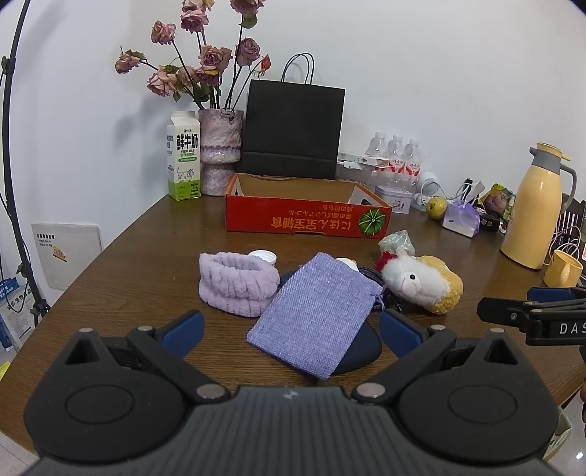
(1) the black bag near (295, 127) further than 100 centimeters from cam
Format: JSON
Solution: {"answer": false}
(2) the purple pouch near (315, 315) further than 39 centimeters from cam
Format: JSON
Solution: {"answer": false}
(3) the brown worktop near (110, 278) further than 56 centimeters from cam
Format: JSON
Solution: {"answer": false}
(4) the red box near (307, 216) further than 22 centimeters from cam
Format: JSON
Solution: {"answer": true}
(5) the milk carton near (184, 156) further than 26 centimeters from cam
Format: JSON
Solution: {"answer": true}
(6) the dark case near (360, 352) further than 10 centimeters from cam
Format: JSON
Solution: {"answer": true}
